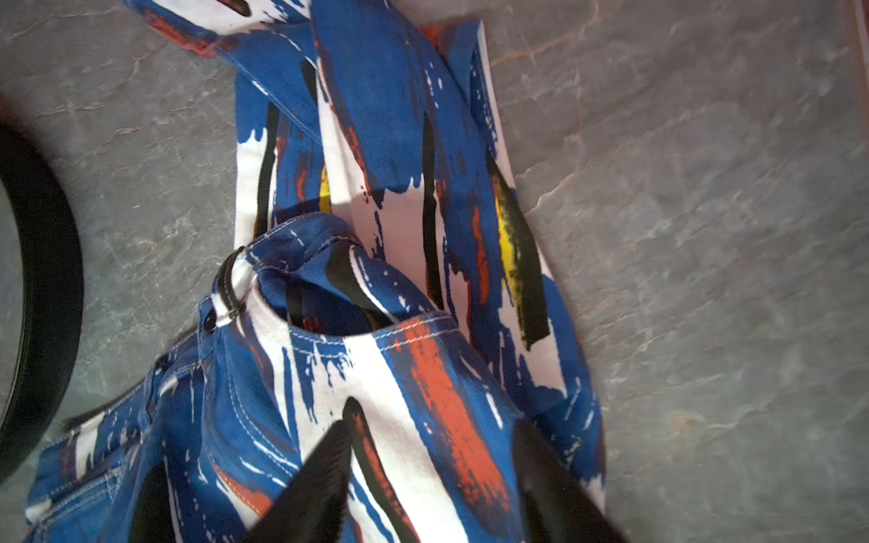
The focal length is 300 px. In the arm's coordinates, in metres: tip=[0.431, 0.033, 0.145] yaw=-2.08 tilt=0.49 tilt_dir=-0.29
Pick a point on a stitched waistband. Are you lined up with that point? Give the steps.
Stitched waistband: at (414, 332)
Where the gripper would land: (442, 384)
Error right in the picture ≈ -0.014 m
Error up in the picture ≈ 0.023 m
Picture right, in the arm's axes = (cos(yaw), sin(yaw)) = (cos(-2.08), sin(-2.08)) = (-0.487, -0.873)
Picture up, in the arm's axes = (-sin(yaw), cos(yaw)) = (0.873, -0.487)
Move = error right × picture right + error up × picture up = -0.014 × (-0.487, -0.873) + 0.023 × (0.873, -0.487) = (0.027, 0.001) m
New position = tip + move = (0.431, 0.033) + (0.027, 0.001) = (0.458, 0.034) m
Distance to move = √(0.027² + 0.001²) = 0.027 m
Lined up (within 0.02 m)? 0.027 ≥ 0.02, so no
